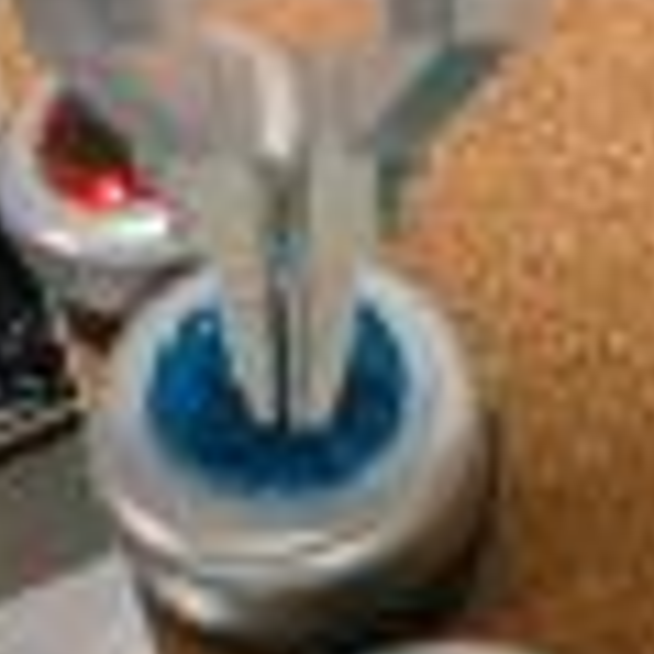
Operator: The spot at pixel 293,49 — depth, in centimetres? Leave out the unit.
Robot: 29.4
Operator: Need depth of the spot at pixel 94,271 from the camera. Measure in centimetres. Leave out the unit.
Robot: 22.2
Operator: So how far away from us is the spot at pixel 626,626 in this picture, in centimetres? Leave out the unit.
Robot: 19.3
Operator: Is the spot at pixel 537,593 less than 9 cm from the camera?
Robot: no
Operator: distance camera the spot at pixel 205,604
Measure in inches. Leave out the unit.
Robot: 7.2
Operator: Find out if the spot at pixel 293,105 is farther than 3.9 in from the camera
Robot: yes
